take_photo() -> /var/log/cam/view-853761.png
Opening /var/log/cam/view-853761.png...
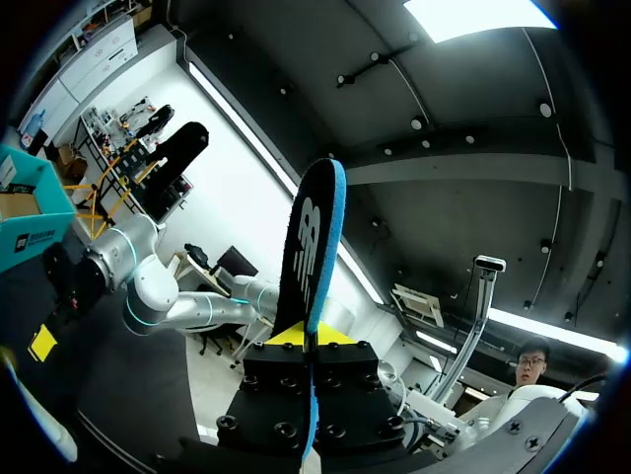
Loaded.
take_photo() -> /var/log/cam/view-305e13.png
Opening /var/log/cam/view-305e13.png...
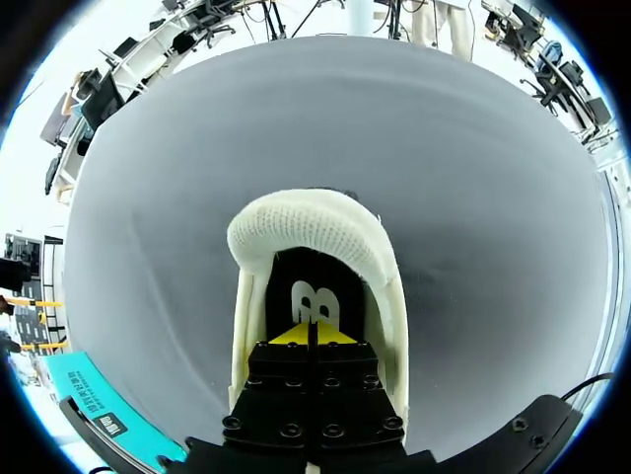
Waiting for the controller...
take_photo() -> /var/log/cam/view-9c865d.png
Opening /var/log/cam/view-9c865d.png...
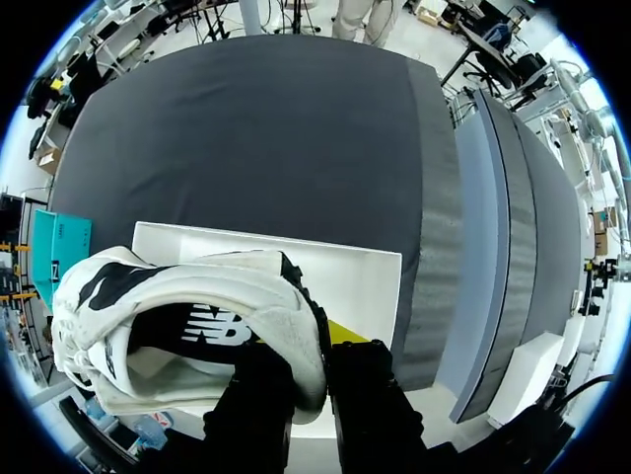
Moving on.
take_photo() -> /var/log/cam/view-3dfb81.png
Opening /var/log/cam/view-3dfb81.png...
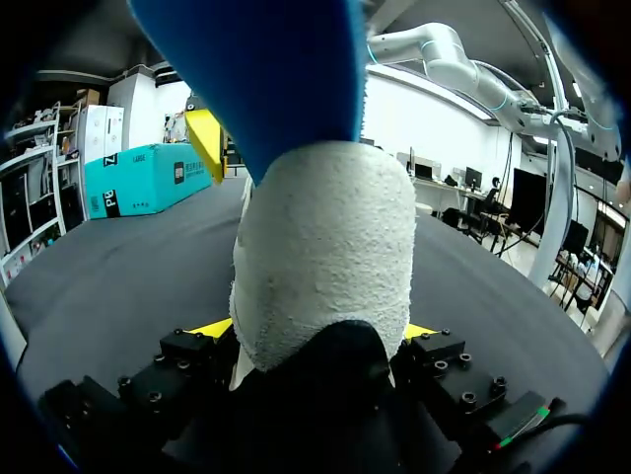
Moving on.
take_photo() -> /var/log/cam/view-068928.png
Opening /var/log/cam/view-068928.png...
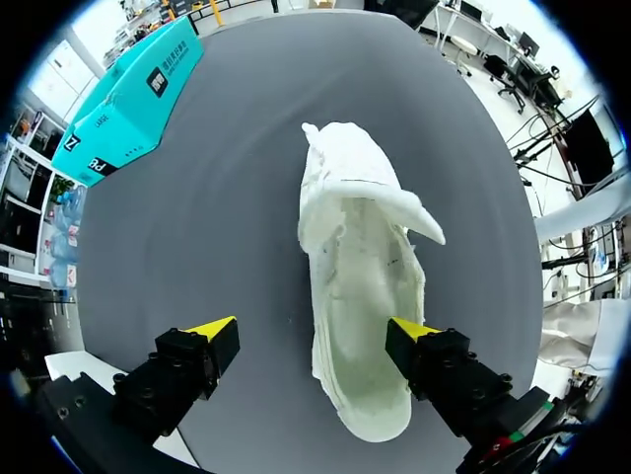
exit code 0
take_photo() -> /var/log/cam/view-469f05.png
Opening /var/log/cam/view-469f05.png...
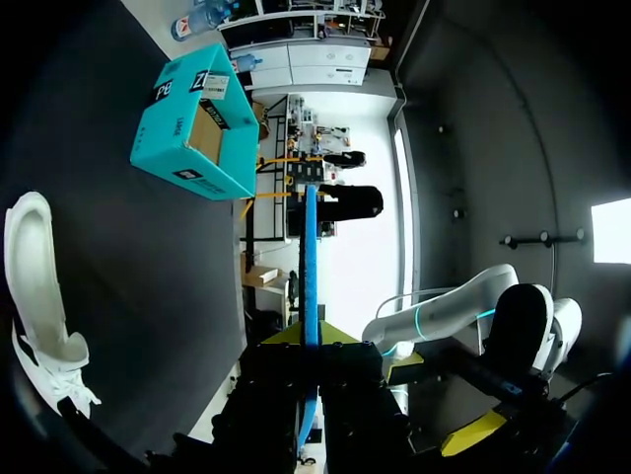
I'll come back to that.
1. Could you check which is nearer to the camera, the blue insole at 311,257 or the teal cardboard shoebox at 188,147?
the blue insole
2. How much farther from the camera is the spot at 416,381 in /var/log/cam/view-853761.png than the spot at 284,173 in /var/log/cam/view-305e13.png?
4.23 meters
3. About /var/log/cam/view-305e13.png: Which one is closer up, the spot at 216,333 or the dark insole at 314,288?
the dark insole at 314,288
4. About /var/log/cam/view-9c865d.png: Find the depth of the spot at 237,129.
~0.38 meters
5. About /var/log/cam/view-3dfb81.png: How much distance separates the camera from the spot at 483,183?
~3.46 meters
